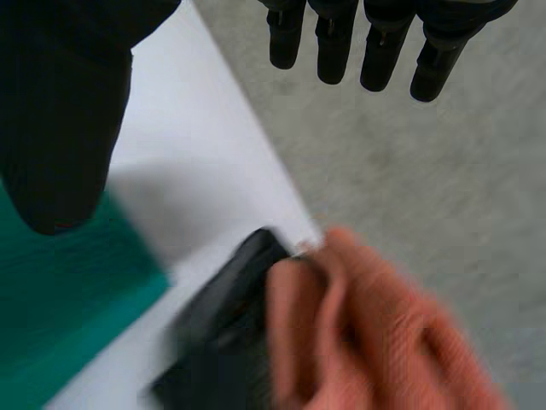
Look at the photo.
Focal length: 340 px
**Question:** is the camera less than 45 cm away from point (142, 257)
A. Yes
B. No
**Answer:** A

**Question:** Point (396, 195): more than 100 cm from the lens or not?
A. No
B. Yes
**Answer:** A

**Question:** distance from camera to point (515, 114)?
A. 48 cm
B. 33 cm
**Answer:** A

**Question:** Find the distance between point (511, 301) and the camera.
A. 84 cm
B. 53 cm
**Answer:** B

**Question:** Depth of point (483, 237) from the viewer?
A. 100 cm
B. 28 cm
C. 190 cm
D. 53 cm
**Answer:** D

